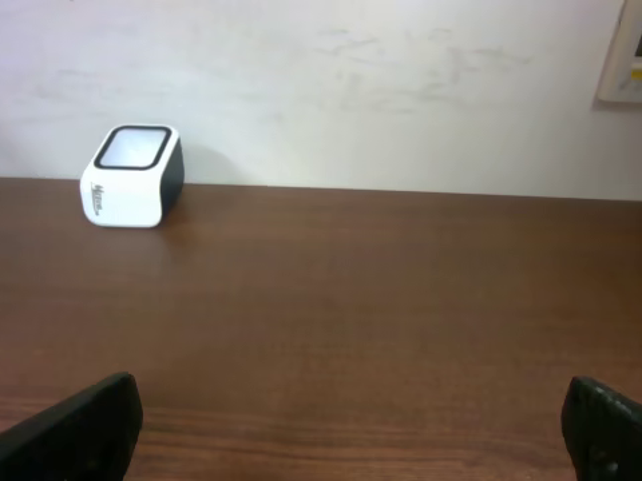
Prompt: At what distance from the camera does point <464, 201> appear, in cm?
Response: 60

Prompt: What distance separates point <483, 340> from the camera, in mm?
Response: 356

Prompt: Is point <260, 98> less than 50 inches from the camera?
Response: Yes

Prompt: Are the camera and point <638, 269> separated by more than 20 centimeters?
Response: Yes

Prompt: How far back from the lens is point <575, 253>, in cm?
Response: 48

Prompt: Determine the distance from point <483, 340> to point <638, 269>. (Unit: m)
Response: 0.24

